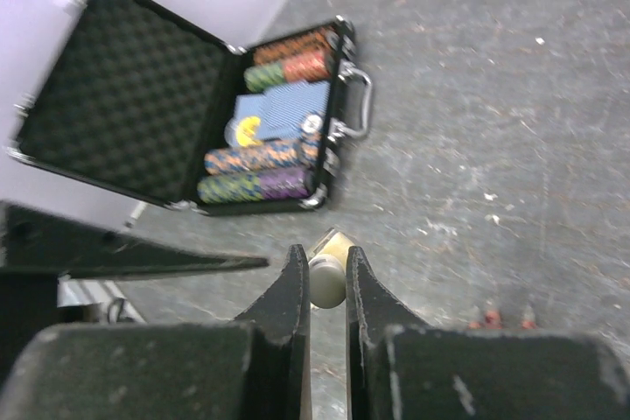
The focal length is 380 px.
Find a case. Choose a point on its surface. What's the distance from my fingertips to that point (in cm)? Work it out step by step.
Where the fingertips would meet: pixel (331, 253), depth ≈ 15.0 cm
Case: pixel (128, 114), depth ≈ 52.3 cm
Forward = object depth - fingertip depth = 52.3 - 15.0 = 37.3 cm
Right of the fingertips ≈ -28.7 cm
Down from the fingertips ≈ -15.2 cm
Straight-line distance = √(forward² + right² + down²) = √(37.3² + (-28.7)² + (-15.2)²) = 49.5 cm
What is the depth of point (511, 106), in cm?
41.8
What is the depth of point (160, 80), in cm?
56.2
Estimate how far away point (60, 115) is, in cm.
47.0
